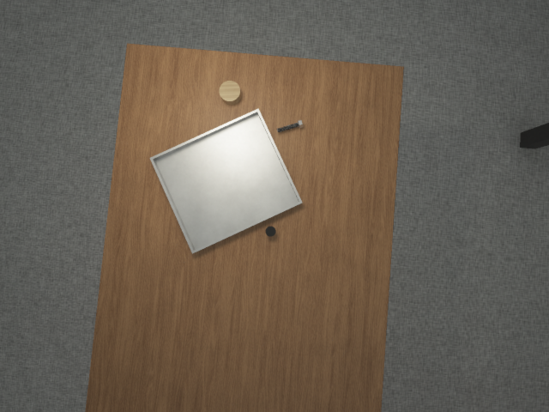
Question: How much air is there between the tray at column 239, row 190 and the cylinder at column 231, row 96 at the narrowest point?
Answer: approx. 4.4 centimeters

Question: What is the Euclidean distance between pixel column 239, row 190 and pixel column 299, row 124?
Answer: approx. 23.3 centimeters

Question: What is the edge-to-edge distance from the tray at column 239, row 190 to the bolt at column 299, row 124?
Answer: approx. 2.1 centimeters

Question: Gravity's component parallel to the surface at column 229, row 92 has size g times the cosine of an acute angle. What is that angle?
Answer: approx. 90 degrees

